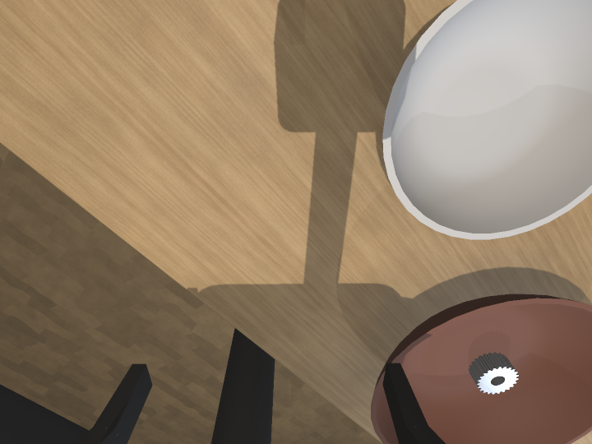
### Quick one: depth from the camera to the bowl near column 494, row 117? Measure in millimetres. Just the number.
139

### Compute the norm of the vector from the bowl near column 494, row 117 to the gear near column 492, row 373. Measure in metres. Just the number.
0.151

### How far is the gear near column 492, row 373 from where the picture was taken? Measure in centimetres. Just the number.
19.4

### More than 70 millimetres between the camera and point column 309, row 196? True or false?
True

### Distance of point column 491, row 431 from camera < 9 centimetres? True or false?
False

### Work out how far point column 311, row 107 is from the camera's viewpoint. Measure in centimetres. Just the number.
13.9

